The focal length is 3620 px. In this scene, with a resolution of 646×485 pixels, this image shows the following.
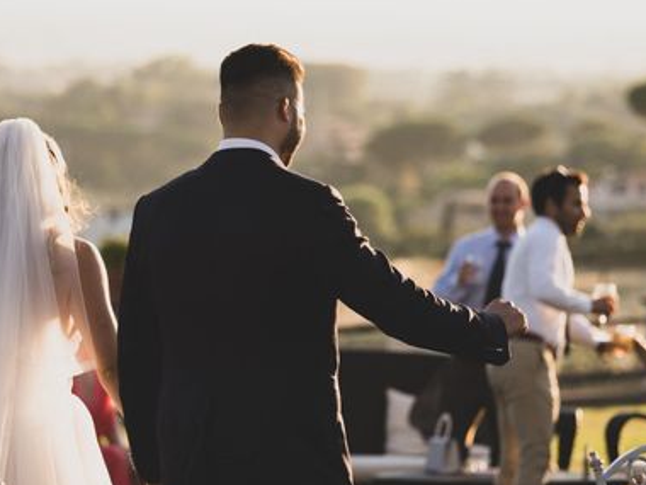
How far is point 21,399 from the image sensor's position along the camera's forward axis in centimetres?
978

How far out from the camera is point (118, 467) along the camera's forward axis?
599 inches

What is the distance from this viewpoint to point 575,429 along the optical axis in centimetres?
1669

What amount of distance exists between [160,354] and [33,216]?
240cm

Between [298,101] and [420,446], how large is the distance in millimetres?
12018

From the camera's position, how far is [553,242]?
14.8 meters

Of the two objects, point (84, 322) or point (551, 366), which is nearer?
point (84, 322)

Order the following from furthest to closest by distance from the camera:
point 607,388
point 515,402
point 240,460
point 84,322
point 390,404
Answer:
point 607,388, point 390,404, point 515,402, point 84,322, point 240,460

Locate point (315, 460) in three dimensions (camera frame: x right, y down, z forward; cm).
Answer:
(-1, 42, 698)

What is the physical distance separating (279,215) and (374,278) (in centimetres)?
22

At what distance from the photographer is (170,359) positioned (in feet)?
23.7

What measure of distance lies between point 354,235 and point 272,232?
0.16 m

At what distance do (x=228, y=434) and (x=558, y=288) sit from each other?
775 centimetres

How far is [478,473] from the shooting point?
16688 mm

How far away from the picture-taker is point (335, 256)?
701 cm

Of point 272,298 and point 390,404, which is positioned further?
point 390,404

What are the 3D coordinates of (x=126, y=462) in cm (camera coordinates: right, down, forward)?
(-83, 93, 1525)

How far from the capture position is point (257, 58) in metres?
7.18

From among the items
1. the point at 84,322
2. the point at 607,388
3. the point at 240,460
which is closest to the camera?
the point at 240,460

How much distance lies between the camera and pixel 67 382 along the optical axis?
32.6 feet

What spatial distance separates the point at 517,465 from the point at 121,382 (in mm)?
7607

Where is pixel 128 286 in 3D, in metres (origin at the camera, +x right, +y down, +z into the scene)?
(-0.40, 0.09, 7.51)
